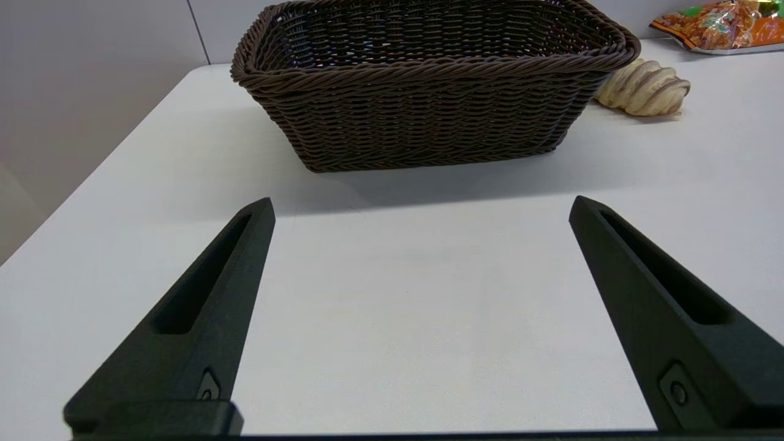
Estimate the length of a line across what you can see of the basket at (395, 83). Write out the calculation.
True span ≈ 25.9 cm
Edge pixels: (241, 86), (599, 86)
Span in pixels = 599 - 241 = 358 px
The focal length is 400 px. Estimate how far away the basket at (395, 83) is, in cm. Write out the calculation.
Depth = focal length × true span / span in pixels = 400 × 25.9 / 358 = 28.9 cm
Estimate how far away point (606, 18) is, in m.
0.31
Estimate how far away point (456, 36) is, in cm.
43.4
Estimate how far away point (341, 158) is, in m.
0.34
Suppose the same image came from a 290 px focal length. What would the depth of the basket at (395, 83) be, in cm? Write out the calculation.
Depth = focal length × true span / span in pixels = 290 × 25.9 / 358 = 21.0 cm
